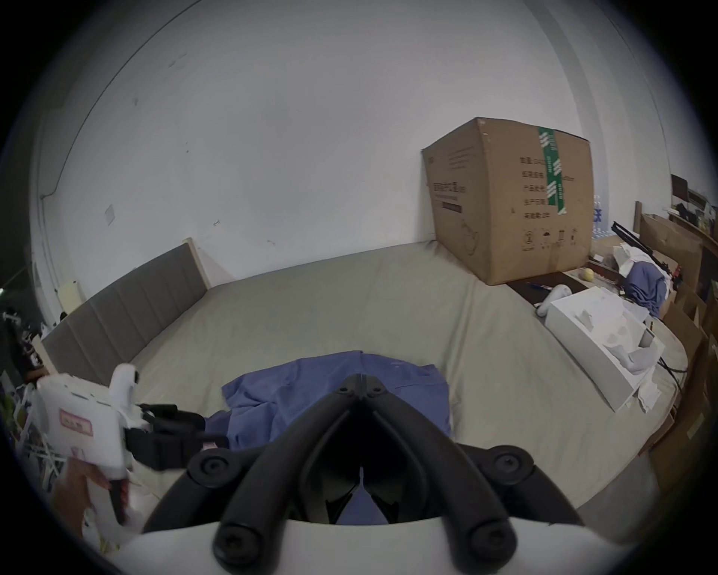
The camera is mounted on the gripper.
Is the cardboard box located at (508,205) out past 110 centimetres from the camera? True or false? False.
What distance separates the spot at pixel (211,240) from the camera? 114.6 centimetres.
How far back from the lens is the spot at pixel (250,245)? 116.7 centimetres.
